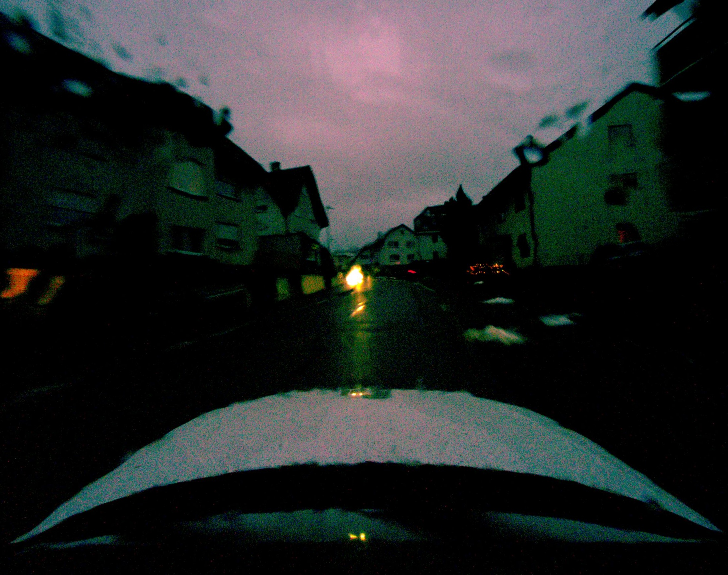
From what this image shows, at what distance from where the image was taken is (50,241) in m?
10.4

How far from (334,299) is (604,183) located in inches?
643

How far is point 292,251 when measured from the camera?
23.4 m

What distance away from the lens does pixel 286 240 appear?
2355cm

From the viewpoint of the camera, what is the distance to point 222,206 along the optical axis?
1694 centimetres

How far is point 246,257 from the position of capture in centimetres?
1854

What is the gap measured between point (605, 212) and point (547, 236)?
3.36 meters

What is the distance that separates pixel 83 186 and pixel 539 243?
21.0 metres

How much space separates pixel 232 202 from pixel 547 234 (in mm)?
17671

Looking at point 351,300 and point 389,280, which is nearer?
point 351,300

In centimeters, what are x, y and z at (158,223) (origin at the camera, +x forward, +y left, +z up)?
(1225, 795, 242)

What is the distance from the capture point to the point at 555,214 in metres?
17.9

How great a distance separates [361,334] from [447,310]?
16.1 ft

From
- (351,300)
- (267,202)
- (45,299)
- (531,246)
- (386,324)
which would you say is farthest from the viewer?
(267,202)

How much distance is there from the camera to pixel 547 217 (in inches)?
705

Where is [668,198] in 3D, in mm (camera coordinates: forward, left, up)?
(7564, -7194, 2066)

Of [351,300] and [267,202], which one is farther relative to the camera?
[267,202]

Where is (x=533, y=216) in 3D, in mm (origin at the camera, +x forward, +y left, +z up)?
(18205, -9607, 3995)

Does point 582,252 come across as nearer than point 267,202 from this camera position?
Yes

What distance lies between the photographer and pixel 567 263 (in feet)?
58.6

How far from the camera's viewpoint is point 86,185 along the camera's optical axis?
445 inches

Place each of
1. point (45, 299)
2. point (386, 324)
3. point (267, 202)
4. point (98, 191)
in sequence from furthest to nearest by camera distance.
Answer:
point (267, 202) → point (98, 191) → point (45, 299) → point (386, 324)

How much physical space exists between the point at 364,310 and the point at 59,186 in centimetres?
1131
